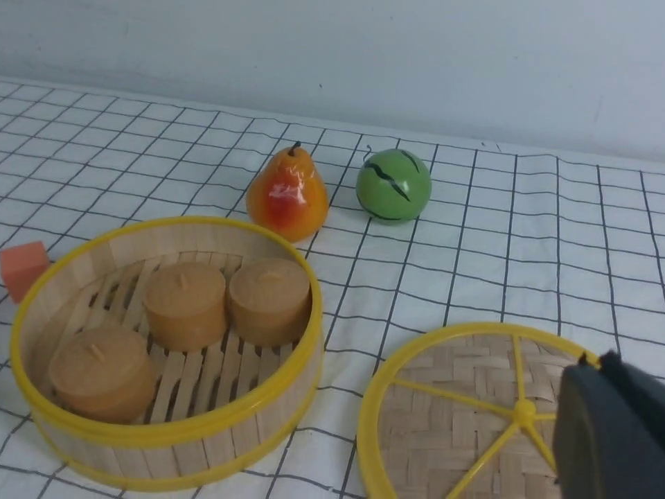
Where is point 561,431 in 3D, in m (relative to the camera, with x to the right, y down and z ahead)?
(0.043, 0.034, 0.116)

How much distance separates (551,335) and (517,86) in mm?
341

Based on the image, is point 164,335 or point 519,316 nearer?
point 164,335

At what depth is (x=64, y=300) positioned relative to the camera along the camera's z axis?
493 mm

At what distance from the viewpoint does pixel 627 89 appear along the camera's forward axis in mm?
701

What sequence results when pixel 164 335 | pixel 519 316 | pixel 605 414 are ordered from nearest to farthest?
pixel 605 414 → pixel 164 335 → pixel 519 316

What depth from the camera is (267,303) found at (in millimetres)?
470

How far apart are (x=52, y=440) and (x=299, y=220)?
0.900ft

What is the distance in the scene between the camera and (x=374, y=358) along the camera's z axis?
0.517 metres

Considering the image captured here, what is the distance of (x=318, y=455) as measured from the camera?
45.1 centimetres

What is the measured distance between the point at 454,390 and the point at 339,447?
0.094m

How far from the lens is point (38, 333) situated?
1.524ft

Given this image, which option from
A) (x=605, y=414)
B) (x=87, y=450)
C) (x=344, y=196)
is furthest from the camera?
(x=344, y=196)

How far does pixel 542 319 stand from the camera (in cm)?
54.7

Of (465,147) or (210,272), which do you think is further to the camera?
(465,147)

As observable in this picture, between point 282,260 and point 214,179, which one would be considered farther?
point 214,179

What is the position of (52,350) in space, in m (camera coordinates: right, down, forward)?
(-0.204, 0.074, 0.462)

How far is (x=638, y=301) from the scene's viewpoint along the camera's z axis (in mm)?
561

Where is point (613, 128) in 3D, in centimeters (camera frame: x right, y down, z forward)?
(32.8, -14.1, 73.3)

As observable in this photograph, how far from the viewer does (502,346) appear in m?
0.496

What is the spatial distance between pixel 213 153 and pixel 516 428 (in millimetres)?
492

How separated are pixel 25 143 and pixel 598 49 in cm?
68.7

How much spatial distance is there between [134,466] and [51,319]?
0.143 m
